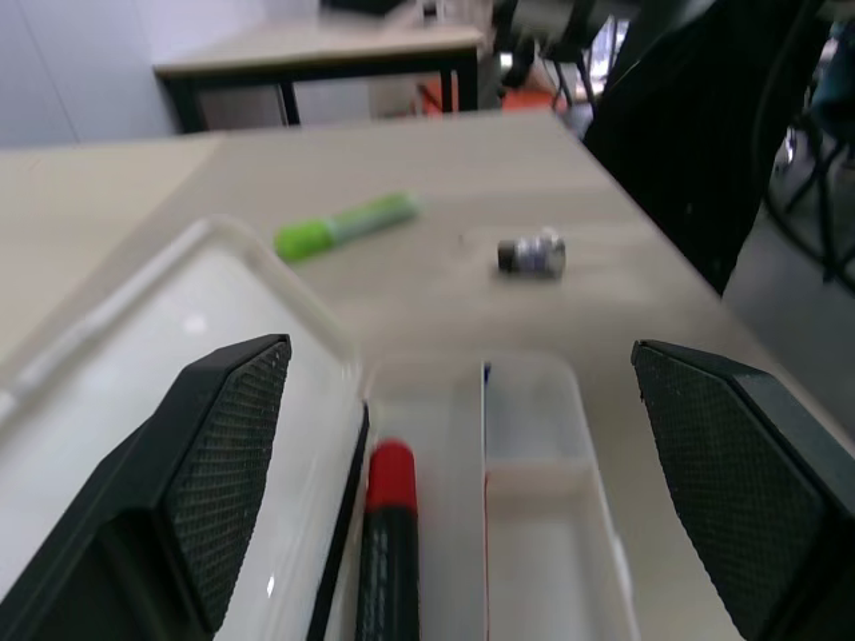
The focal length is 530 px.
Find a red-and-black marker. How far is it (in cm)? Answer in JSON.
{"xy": [388, 608], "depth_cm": 14.5}
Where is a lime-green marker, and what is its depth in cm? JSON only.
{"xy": [298, 241], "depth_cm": 35.2}
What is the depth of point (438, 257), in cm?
35.7
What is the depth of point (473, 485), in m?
0.196
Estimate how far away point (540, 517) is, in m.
0.180
